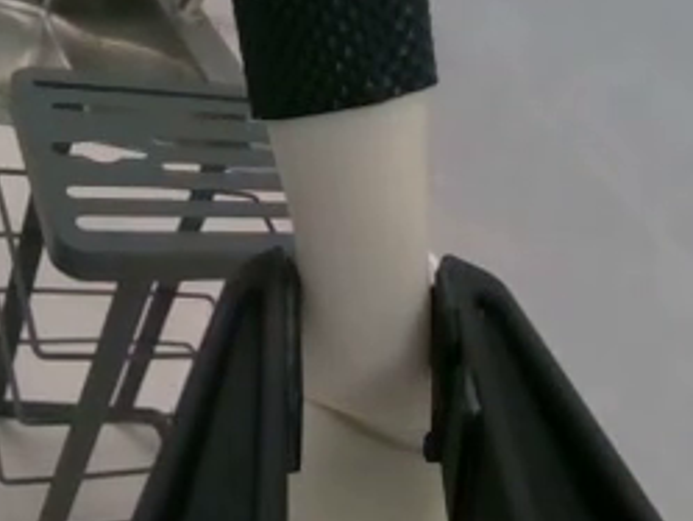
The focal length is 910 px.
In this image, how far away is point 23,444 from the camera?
1.451ft

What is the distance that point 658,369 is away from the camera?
68.9 centimetres

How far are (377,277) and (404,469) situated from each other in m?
0.030

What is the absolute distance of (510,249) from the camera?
83.7cm

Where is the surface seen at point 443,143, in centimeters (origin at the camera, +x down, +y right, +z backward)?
(-11.7, 9.6, -93.6)

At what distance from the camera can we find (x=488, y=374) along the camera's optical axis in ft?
0.328

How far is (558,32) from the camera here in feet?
2.672

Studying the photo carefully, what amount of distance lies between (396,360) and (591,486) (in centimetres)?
3.9

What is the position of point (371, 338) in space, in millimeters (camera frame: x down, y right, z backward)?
(11, 3, -119)

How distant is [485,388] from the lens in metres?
0.098

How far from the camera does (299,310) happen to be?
0.117 meters

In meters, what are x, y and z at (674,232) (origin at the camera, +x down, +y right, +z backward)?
(-0.019, 0.244, -0.690)

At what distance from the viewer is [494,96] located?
878 mm

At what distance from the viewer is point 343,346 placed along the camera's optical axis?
120 millimetres
